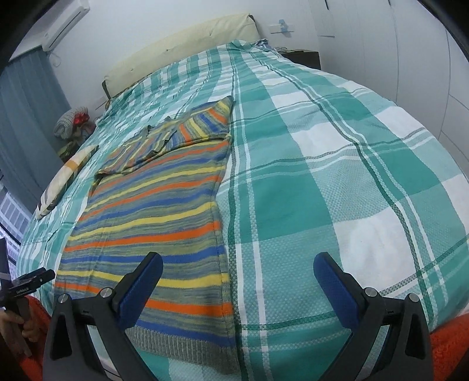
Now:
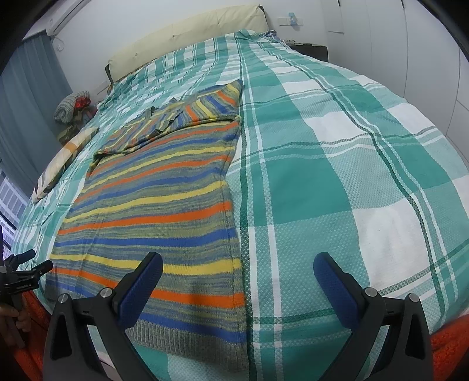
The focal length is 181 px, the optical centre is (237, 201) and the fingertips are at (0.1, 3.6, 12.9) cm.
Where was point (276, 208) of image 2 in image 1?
[261, 226]
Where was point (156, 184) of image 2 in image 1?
[154, 205]
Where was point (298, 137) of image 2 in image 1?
[284, 154]
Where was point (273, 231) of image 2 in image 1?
[258, 247]
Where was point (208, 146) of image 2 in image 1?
[200, 166]
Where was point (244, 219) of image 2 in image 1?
[231, 237]
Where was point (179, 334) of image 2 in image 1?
[177, 340]
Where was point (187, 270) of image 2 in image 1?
[183, 283]
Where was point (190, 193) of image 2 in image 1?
[184, 214]
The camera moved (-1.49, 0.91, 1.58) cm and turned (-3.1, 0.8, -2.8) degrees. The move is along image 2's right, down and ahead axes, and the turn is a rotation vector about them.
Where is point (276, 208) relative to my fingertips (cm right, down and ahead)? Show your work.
In image 1: (261, 226)
Lens distortion: small
Corrected for the turn = (261, 226) rotated by (3.1, -0.8, 2.8) degrees = (257, 217)
Disparity in x = 257 - 276 = -19 px
Pixels from centre = 257 - 237 = 20 px
Depth = (focal length * move right - pixels from centre * move ahead) / disparity = (181 * (-1.49) - 20 * 1.58) / (-19) = (-269.69 - 31.6) / (-19) = -301.29 / (-19) = 15.9 cm
Right of the camera = (x - centre x) * depth / focal length = (276 - 237) * 15.9 / 181 = 3.4 cm
Down from the camera = (y - centre y) * depth / focal length = (208 - 201) * 15.9 / 181 = 0.6 cm
From the fingertips = (right, down, depth) - fingertips = (3.4, 0.6, 15.9) - (0.1, 3.6, 12.9) = (3.3, -3.0, 3.0) cm
Would the fingertips close on that exact spot? no
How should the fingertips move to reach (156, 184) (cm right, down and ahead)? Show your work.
In image 1: (154, 205)
Lens distortion: small
Corrected for the turn = (154, 205) rotated by (3.1, -0.8, 2.8) degrees = (151, 191)
Disparity in y = 191 - 184 = 7 px, too small to triangulate
Depth: about 21.5 cm
Right of the camera: about -10.3 cm
Down from the camera: about -2.1 cm
From the fingertips = (right, down, depth) - fingertips = (-10.3, -2.1, 21.5) - (0.1, 3.6, 12.9) = (-10.4, -5.7, 8.6) cm
Would the fingertips close on that exact spot? no
